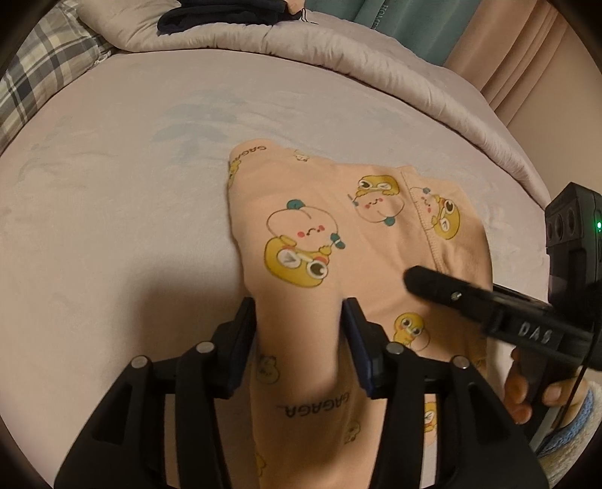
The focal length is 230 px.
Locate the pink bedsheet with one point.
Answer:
(113, 225)

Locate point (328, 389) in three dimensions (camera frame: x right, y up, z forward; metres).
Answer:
(0.011, -0.058, 0.081)

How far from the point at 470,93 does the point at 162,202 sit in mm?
1444

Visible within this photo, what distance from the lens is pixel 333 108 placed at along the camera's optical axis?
240 mm

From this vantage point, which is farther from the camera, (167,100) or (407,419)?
(167,100)

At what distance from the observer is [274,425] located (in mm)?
75

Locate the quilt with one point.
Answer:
[339, 48]

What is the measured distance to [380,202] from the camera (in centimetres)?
15.3

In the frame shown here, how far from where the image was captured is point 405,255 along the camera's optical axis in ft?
0.461

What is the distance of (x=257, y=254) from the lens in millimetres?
102

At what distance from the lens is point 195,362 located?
6.5cm

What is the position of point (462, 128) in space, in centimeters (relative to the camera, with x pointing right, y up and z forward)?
(37.4, 27.5, 38.9)

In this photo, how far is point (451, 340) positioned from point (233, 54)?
1.611 ft

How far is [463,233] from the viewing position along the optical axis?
0.131 meters

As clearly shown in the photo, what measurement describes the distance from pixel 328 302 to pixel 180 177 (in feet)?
0.377

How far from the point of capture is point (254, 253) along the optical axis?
102 millimetres

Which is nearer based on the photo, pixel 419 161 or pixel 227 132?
pixel 227 132

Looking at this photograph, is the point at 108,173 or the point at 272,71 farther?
the point at 272,71

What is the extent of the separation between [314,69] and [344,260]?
39.6 cm
